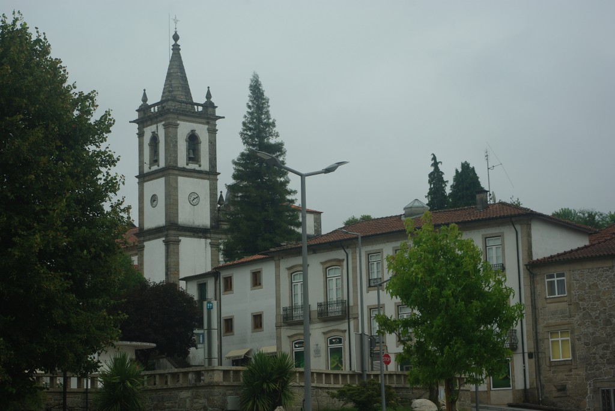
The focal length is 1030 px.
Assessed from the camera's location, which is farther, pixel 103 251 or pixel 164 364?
pixel 164 364

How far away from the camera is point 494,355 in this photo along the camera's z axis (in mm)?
37406

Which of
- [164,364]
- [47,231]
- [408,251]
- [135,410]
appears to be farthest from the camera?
[164,364]

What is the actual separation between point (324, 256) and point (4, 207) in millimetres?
33351

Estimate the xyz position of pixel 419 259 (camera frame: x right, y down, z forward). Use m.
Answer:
(4.13, 1.99, 38.09)

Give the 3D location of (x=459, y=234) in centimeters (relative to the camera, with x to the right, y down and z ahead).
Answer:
(576, 111, 3906)

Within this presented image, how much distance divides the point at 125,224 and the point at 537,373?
2708cm

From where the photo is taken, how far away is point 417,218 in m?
58.5

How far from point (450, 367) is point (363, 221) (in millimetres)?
25642

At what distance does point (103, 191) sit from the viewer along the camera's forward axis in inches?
1226

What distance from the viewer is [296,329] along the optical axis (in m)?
60.1

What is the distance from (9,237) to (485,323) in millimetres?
17678

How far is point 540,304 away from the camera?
2036 inches

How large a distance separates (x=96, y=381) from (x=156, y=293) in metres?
29.8

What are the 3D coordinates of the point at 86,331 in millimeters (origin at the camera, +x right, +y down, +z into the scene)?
(-6288, 3593, 29438)

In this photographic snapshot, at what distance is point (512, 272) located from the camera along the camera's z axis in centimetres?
5281

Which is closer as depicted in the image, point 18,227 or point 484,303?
point 18,227

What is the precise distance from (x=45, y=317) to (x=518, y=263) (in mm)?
30057

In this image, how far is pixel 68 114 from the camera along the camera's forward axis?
3034cm

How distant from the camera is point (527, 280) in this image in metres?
52.2

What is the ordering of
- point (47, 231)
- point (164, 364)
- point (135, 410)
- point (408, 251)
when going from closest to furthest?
point (47, 231)
point (135, 410)
point (408, 251)
point (164, 364)

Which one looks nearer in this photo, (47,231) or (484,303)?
(47,231)

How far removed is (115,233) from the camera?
31.0 m
